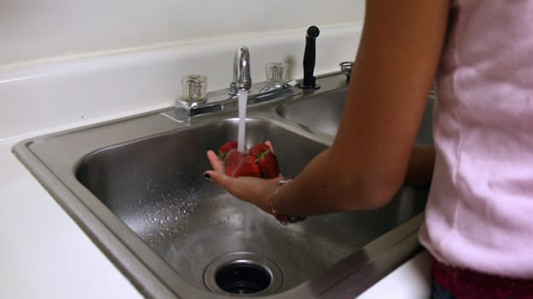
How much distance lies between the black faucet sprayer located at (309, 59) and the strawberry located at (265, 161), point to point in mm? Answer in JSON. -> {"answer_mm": 384}
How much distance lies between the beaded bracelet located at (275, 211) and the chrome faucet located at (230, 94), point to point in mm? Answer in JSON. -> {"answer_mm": 435}
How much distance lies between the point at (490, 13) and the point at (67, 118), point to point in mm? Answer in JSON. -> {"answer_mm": 699}
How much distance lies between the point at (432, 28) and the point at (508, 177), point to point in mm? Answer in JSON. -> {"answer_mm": 175}
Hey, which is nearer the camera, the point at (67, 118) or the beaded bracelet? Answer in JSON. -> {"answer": "beaded bracelet"}
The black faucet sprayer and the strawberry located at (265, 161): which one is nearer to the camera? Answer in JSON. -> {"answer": "strawberry"}
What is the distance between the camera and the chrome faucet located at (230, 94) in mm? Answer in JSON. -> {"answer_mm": 1306}
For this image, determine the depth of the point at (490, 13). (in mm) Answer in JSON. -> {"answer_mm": 743}
